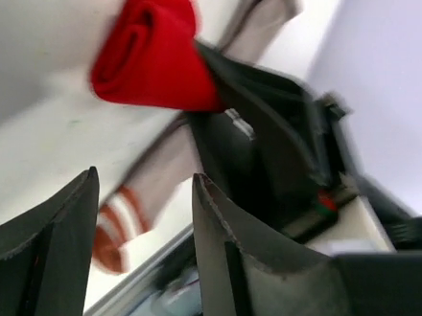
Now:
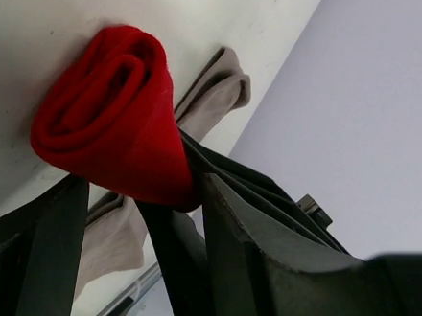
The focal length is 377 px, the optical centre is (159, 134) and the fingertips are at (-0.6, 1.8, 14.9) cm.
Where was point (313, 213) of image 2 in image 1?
[327, 107]
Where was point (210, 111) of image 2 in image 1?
[262, 27]
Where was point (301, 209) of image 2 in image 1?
[318, 105]
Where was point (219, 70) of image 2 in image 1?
out of view
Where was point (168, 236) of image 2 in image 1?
[208, 137]
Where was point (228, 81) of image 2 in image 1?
out of view
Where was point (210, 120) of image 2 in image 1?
[266, 34]
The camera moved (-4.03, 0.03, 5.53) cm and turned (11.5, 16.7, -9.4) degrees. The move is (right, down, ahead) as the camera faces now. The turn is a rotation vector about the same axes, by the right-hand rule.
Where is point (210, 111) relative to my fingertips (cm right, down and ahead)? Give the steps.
Match in image 1: (262, 27)
Lens distortion: small
Corrected for the turn = (262, 27) rotated by (-11.5, -16.7, 9.4) degrees = (157, 116)
Shift in x = 157 - 210 = -53 px
Pixels from centre = 157 - 159 = -2 px
Depth = (focal length * move right - pixels from centre * move ahead) / shift = (377 * (-4.03) - (-2) * 5.53) / (-53) = (-1519.31 - (-11.06)) / (-53) = -1508.25 / (-53) = 28.5 cm
Right of the camera = (x - centre x) * depth / focal length = (210 - 159) * 28.5 / 377 = 3.9 cm
Down from the camera = (y - centre y) * depth / focal length = (111 - 134) * 28.5 / 377 = -1.7 cm
From the fingertips = (right, down, depth) - fingertips = (3.9, -1.7, 28.5) - (-0.6, 1.8, 14.9) = (4.5, -3.5, 13.6) cm
Is that point where the fingertips would close? no
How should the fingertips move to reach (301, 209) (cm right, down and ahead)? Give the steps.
Match in image 1: (318, 105)
Lens distortion: small
Corrected for the turn = (318, 105) rotated by (-11.5, -16.7, 9.4) degrees = (197, 197)
Shift in x = 197 - 301 = -104 px
Pixels from centre = 197 - 159 = 38 px
Depth = (focal length * move right - pixels from centre * move ahead) / shift = (377 * (-4.03) - 38 * 5.53) / (-104) = (-1519.31 - 210.14) / (-104) = -1729.45 / (-104) = 16.6 cm
Right of the camera = (x - centre x) * depth / focal length = (301 - 159) * 16.6 / 377 = 6.3 cm
Down from the camera = (y - centre y) * depth / focal length = (209 - 134) * 16.6 / 377 = 3.3 cm
From the fingertips = (right, down, depth) - fingertips = (6.3, 3.3, 16.6) - (-0.6, 1.8, 14.9) = (6.9, 1.5, 1.7) cm
Is that point where the fingertips would close? no
